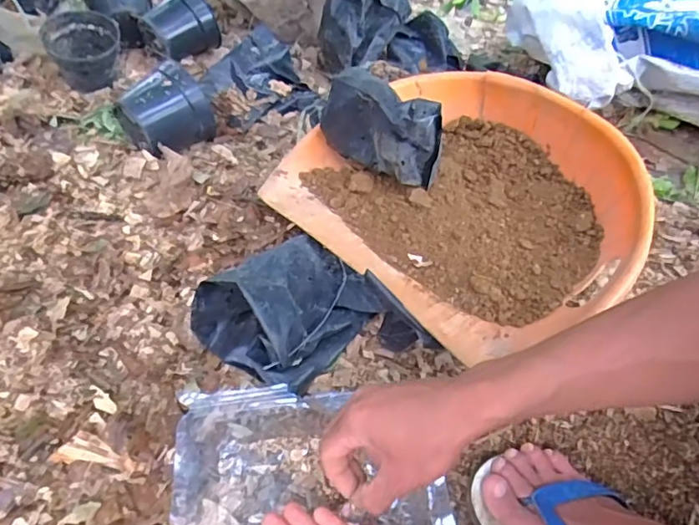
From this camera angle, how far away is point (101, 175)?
809 mm

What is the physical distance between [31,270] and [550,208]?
625mm

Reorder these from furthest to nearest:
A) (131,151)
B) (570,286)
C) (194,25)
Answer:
1. (194,25)
2. (131,151)
3. (570,286)

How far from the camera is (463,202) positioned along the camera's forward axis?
701 millimetres

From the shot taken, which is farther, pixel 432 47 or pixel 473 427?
pixel 432 47

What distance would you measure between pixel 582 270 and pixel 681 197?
31.2 centimetres

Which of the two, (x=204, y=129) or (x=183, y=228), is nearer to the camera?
(x=183, y=228)

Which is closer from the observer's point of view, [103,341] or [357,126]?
[103,341]

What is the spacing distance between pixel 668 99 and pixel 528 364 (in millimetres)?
680

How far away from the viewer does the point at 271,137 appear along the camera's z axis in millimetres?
905

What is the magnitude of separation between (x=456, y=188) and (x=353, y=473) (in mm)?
409

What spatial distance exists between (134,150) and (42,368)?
1.249ft

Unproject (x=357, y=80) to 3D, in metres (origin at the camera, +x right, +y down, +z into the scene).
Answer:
(0.010, -0.224, 0.672)

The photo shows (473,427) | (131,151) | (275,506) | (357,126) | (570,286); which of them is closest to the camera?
(473,427)

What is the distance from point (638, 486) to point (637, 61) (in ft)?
1.976

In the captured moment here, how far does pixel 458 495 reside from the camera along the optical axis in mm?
516

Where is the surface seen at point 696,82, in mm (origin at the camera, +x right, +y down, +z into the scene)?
(509, -265, 770)

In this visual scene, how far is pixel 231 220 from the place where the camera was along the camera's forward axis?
69.4cm

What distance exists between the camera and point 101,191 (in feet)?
2.550

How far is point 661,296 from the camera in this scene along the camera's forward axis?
0.380m

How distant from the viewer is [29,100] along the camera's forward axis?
37.18 inches

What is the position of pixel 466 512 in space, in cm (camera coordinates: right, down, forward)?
(10.8, 22.9, 50.5)

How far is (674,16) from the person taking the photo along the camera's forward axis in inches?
29.94
